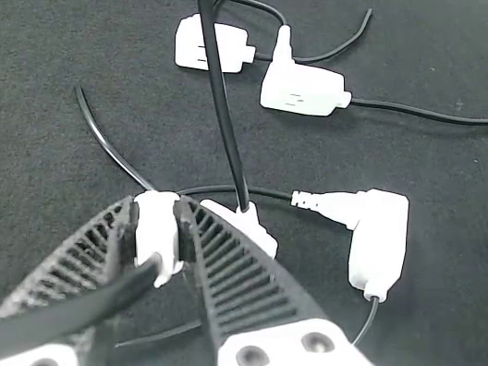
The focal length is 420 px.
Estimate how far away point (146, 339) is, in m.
0.21
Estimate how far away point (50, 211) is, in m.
0.24
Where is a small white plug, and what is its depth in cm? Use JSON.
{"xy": [154, 238], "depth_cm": 12.0}
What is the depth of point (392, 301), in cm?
21.7
